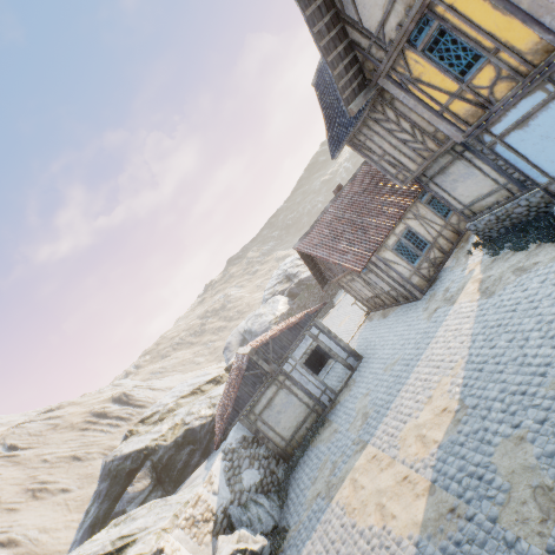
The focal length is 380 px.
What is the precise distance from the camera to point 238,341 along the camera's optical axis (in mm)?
42402

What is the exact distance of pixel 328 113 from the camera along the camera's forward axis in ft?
51.4

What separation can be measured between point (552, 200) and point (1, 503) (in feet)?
188

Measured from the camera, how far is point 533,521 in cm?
653

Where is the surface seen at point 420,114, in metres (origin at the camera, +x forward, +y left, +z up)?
(11.84, -4.59, 5.27)

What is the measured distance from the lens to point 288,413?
1780cm

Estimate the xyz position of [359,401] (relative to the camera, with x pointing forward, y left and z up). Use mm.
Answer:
(15700, -3279, -4861)

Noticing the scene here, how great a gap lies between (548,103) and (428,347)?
837 cm

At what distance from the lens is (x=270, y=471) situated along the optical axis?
16728 millimetres

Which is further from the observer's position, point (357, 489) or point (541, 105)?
point (357, 489)

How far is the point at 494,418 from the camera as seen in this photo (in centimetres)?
872

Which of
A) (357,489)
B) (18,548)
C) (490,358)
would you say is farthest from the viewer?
(18,548)

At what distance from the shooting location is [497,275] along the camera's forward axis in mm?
12866

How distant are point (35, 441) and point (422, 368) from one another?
60096 millimetres

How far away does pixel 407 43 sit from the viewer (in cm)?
917

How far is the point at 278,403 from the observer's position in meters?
17.8

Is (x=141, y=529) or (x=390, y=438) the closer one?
(x=390, y=438)

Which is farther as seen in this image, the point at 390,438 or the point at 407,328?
the point at 407,328

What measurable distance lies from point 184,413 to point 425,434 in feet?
75.9

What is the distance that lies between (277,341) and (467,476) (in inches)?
423

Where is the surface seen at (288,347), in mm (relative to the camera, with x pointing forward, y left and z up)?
(18288, -483, -3209)

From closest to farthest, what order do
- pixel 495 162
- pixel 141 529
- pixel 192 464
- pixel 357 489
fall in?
1. pixel 357 489
2. pixel 495 162
3. pixel 141 529
4. pixel 192 464

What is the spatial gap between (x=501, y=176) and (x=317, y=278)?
11.4 m
